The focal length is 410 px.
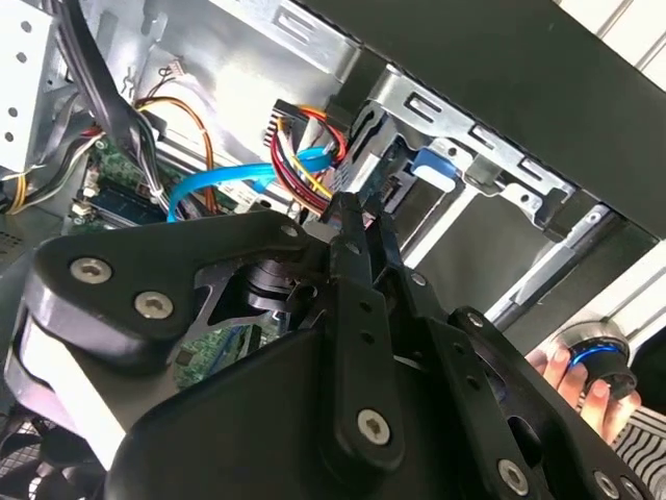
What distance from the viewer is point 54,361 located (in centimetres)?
6.6

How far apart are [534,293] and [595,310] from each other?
0.285 metres

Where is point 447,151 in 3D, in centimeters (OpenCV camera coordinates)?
(4.3, -3.5, 15.0)

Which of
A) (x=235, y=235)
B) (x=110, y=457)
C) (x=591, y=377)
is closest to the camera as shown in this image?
(x=110, y=457)

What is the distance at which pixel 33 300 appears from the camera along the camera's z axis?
2.54 inches

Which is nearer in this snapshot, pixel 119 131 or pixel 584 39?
pixel 584 39

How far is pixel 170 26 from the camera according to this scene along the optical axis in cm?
26.9

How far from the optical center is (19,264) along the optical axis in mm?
297

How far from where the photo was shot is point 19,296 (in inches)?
12.78

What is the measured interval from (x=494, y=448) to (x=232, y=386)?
45 mm

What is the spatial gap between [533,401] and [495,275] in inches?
4.95

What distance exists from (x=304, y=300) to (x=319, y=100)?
216mm

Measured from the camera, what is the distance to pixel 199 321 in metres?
0.094

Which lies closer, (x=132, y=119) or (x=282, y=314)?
(x=282, y=314)

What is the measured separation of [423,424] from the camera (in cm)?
7.7

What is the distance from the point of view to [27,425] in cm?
33.5

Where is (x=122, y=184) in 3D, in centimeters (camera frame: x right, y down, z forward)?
(-15.9, -4.8, 31.3)

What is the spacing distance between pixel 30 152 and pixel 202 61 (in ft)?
0.519

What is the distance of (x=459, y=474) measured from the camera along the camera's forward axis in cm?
6.8

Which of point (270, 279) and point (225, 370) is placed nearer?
point (225, 370)

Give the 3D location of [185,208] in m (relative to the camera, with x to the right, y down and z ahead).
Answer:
(-0.092, -0.025, 0.261)

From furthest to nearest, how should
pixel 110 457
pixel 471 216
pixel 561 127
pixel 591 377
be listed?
1. pixel 591 377
2. pixel 471 216
3. pixel 561 127
4. pixel 110 457

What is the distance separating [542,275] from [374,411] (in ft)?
0.421
